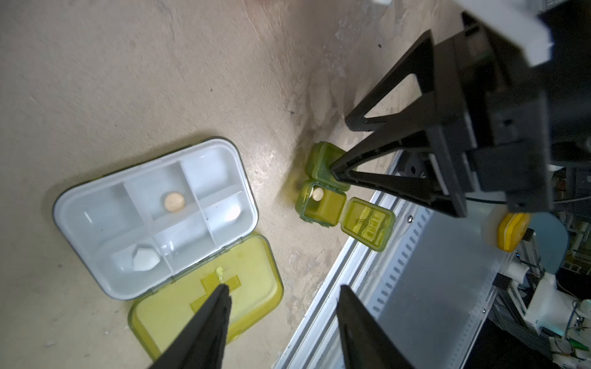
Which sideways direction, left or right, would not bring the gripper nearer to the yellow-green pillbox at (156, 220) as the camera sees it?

Right

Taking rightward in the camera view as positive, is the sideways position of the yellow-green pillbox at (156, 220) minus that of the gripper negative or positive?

Negative

